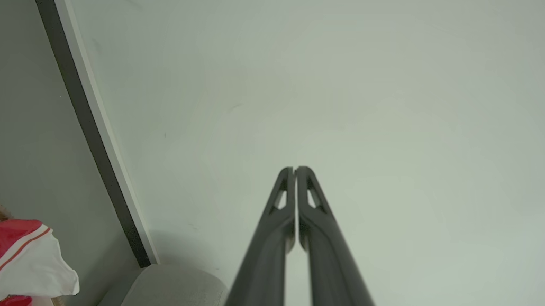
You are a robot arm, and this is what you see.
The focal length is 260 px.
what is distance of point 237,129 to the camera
60.9 centimetres.
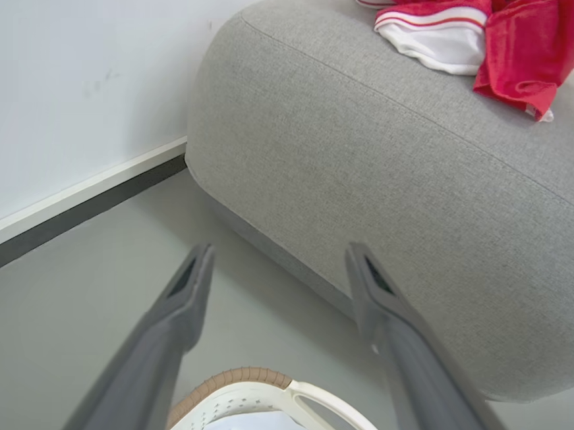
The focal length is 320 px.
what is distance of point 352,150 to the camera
31.3 centimetres.
